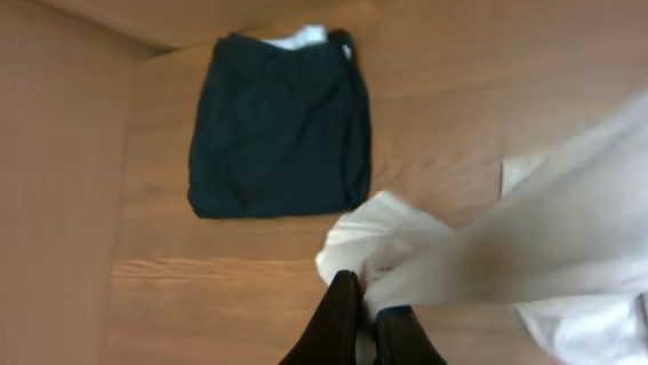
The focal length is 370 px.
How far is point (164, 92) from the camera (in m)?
0.679
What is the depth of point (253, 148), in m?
0.524
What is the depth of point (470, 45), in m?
0.478
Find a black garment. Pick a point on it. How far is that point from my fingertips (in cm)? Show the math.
Where the fingertips would meet: at (363, 291), depth ≈ 9.5 cm
Black garment: at (280, 158), depth ≈ 50.6 cm
Forward = object depth - fingertip depth = 50.6 - 9.5 = 41.1 cm
Right of the fingertips ≈ -11.7 cm
Down from the fingertips ≈ -3.6 cm
Straight-line distance = √(forward² + right² + down²) = √(41.1² + (-11.7)² + (-3.6)²) = 42.9 cm
